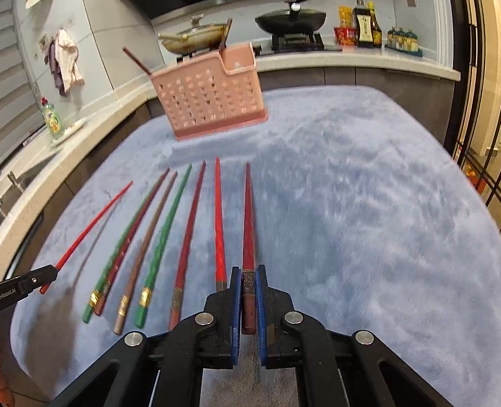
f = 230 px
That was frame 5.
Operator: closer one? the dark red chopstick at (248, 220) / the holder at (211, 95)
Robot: dark red chopstick
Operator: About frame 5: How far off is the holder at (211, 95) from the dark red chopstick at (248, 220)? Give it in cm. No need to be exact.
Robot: 26
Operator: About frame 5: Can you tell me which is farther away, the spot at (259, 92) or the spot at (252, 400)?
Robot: spot at (259, 92)
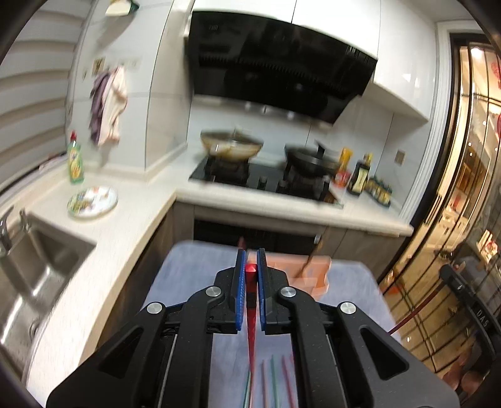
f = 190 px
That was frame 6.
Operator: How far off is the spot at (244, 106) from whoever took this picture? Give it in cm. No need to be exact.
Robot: 107
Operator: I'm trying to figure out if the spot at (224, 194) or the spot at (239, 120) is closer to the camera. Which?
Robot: spot at (224, 194)
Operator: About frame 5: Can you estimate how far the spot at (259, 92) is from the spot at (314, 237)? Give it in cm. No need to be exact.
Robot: 29
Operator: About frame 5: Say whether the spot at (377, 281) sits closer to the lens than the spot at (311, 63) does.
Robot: yep
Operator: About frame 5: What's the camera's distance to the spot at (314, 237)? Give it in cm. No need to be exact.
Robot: 19
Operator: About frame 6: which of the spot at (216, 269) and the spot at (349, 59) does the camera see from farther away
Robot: spot at (349, 59)
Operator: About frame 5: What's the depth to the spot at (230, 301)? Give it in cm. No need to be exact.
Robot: 8
